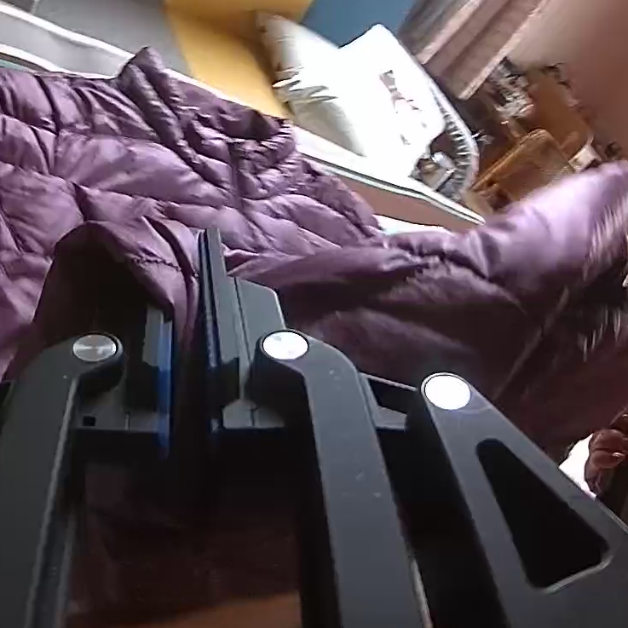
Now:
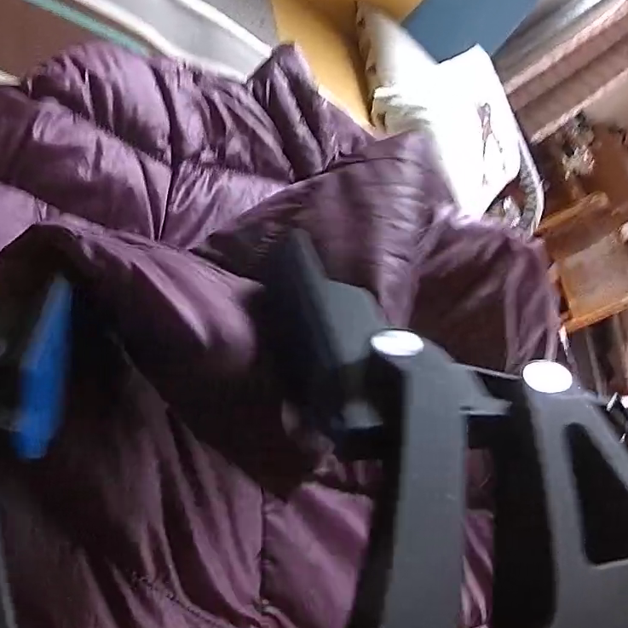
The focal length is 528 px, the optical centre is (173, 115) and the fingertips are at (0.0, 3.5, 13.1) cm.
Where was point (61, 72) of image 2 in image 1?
out of view
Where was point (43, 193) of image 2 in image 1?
out of view
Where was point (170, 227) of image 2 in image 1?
[59, 165]
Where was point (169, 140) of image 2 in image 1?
[51, 116]
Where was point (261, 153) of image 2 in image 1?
[125, 122]
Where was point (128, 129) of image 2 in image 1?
[22, 112]
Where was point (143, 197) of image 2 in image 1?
[37, 148]
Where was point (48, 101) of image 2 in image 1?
out of view
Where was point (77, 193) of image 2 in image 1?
out of view
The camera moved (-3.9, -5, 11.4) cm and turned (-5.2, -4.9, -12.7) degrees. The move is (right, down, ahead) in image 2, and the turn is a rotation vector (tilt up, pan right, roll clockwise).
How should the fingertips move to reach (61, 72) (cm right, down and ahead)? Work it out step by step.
Same point in image 1: out of view, so can't triangulate
Estimated depth ≈ 17.9 cm
Right of the camera = (x - centre x) * depth / focal length = (61 - 173) * 17.9 / 528 = -3.8 cm
Down from the camera = (y - centre y) * depth / focal length = (72 - 115) * 17.9 / 528 = -1.5 cm
From the fingertips = (right, down, depth) - fingertips = (-3.8, -1.5, 17.9) - (0.0, 3.5, 13.1) = (-3.8, -5.0, 4.8) cm
Would closing now pinch that exact spot? no
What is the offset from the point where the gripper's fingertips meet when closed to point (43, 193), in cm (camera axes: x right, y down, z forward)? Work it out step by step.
Same point in image 1: out of view, so can't triangulate
Estimated depth ≈ 15.2 cm
Right of the camera ≈ -3.9 cm
Down from the camera ≈ 2.3 cm
From the fingertips = (right, down, depth) - fingertips = (-3.9, 2.3, 15.2) - (0.0, 3.5, 13.1) = (-3.9, -1.2, 2.1) cm
Would closing now pinch that exact spot? no
